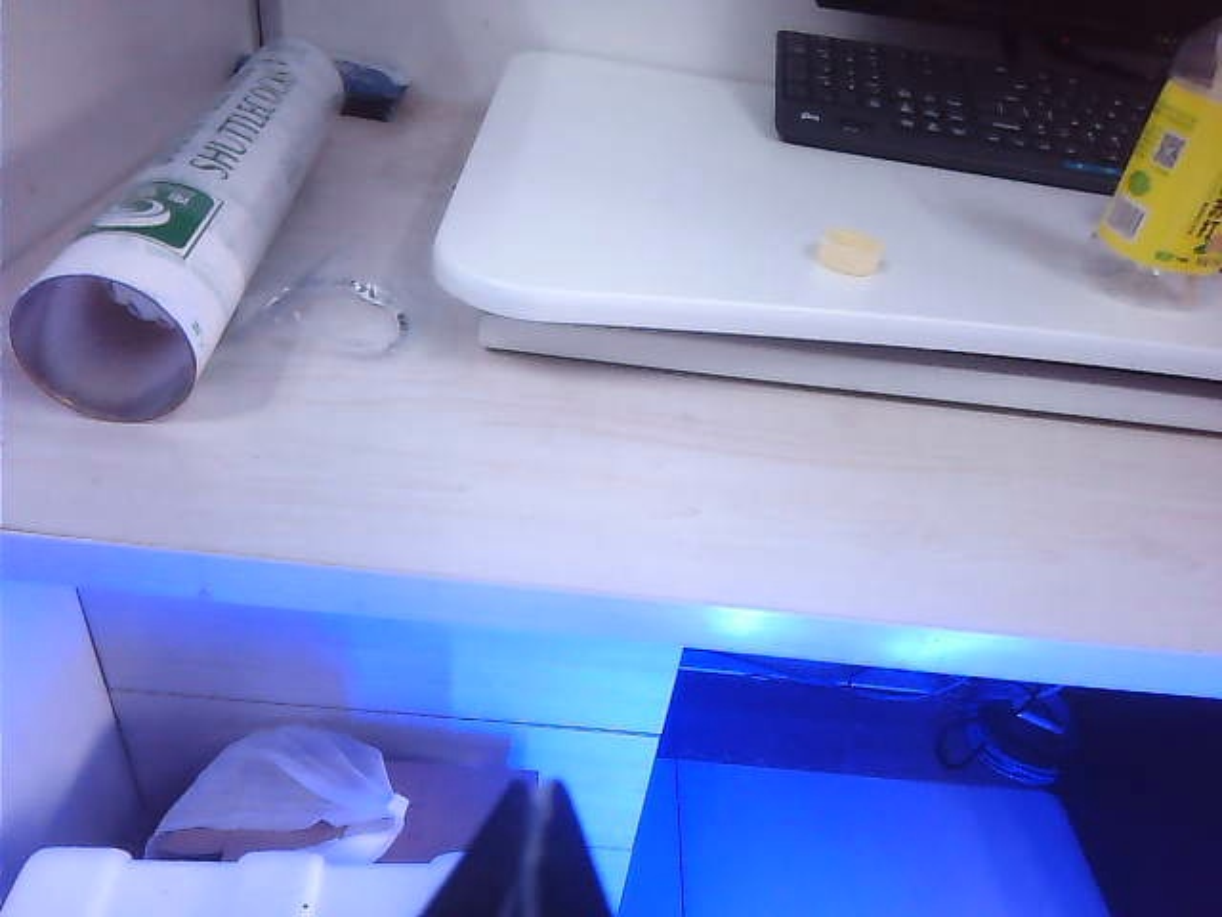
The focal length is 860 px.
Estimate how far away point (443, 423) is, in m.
0.402
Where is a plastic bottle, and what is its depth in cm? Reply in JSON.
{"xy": [1159, 239], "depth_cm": 46.3}
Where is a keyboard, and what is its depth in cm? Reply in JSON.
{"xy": [1062, 128], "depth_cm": 67.0}
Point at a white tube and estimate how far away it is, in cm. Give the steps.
Pixel: (117, 329)
Edges: (137, 177), (246, 282)
Size in the image = √((246 − 137)² + (282 − 177)²) = 151 px
Actual size ≈ 7.1 cm
Depth = focal length × actual size / size in the image = 860 × 7.1 / 151 = 40.4 cm
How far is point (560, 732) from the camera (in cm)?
64.2
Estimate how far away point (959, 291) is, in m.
0.468
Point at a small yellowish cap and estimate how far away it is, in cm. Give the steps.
Pixel: (846, 249)
Edges: (818, 245), (881, 258)
Size in the image = √((881 − 818)² + (258 − 245)²) = 64 px
Actual size ≈ 3.4 cm
Depth = focal length × actual size / size in the image = 860 × 3.4 / 64 = 45.7 cm
